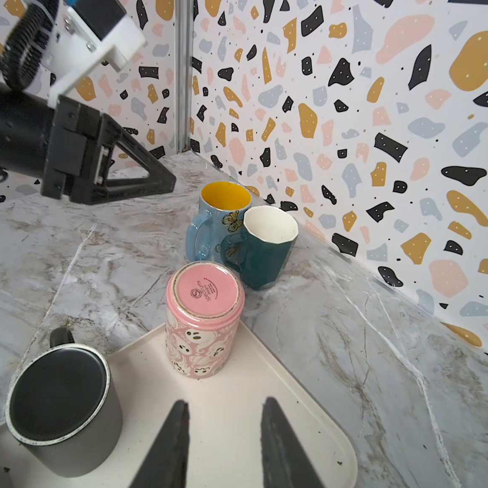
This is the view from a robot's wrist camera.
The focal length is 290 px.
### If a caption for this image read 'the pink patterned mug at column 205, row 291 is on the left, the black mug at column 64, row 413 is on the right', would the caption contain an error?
yes

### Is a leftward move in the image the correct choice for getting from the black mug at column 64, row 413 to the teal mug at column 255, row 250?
no

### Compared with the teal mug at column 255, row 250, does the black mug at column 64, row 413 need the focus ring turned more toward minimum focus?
yes

